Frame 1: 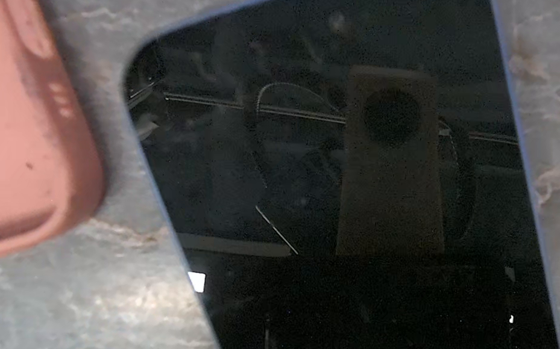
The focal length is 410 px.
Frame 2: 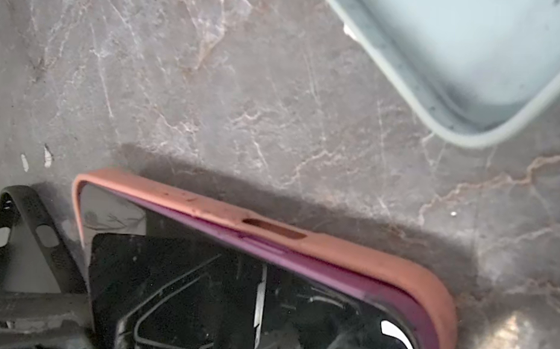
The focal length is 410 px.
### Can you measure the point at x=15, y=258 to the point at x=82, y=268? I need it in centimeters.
6.8 cm

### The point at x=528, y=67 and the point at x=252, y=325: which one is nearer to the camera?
The point at x=528, y=67

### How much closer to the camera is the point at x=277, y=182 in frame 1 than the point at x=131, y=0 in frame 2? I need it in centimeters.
7.2 cm

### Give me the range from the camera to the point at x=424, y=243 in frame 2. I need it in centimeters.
8.8 cm

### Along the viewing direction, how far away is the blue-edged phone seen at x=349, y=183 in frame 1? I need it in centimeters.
8.4 cm

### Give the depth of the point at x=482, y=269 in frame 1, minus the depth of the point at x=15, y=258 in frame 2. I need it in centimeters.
-20.0 cm

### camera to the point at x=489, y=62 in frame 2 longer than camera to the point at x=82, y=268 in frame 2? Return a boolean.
False

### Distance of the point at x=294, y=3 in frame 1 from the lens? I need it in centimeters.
8.2 cm

